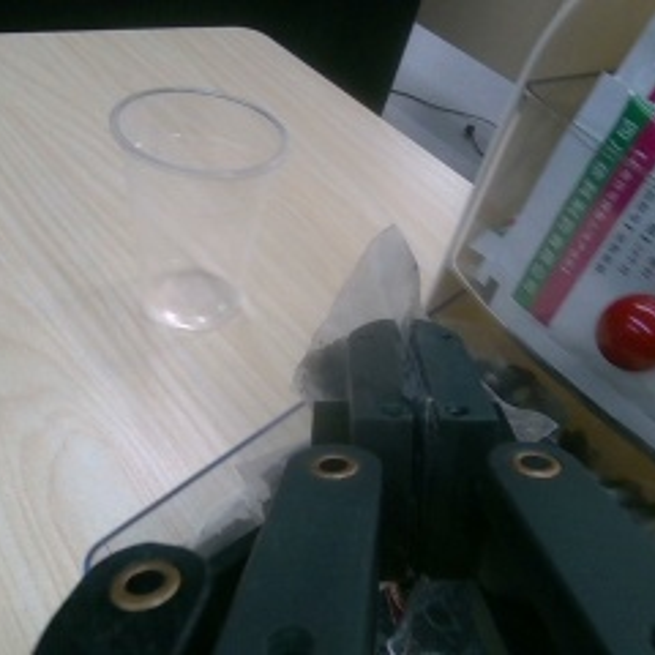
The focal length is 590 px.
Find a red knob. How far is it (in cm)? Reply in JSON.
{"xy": [639, 323], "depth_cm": 12.7}
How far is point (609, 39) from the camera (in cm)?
14.4
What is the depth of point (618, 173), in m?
0.13
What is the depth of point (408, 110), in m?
2.10
